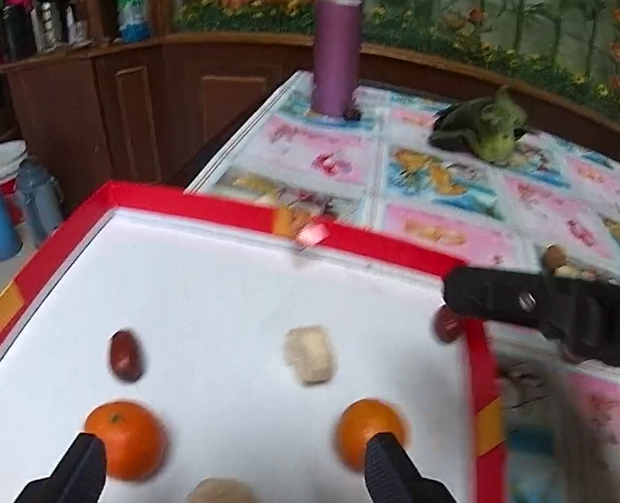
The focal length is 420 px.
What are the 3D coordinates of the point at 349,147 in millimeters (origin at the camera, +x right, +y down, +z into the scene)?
(47, -118, 465)

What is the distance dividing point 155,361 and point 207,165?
0.220m

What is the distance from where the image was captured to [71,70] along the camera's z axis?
116.6 centimetres

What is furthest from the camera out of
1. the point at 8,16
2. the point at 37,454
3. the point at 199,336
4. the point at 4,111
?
the point at 4,111

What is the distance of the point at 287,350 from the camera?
20.1 cm

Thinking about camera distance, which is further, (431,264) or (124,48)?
(124,48)

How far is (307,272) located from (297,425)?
0.362 ft

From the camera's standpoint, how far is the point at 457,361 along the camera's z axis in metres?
0.231

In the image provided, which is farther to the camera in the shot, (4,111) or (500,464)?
(4,111)

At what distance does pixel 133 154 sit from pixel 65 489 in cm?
155.4

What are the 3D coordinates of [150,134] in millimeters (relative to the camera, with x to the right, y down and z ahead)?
(-566, -453, 1439)

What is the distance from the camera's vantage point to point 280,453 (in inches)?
6.57

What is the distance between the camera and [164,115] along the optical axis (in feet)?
4.672

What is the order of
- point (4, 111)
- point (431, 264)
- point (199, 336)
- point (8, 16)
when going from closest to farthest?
point (199, 336), point (431, 264), point (8, 16), point (4, 111)

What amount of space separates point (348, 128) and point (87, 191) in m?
1.324

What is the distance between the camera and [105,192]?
0.268 meters

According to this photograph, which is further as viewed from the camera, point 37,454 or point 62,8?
point 62,8

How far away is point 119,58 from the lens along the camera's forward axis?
3.958 ft

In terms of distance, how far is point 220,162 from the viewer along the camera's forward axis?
37.6 centimetres

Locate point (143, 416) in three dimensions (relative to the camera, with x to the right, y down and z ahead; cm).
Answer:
(-6.3, 6.2, 14.1)

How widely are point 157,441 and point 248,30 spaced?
1.379 metres

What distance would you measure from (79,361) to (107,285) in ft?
0.189

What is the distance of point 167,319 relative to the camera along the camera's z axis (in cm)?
21.8
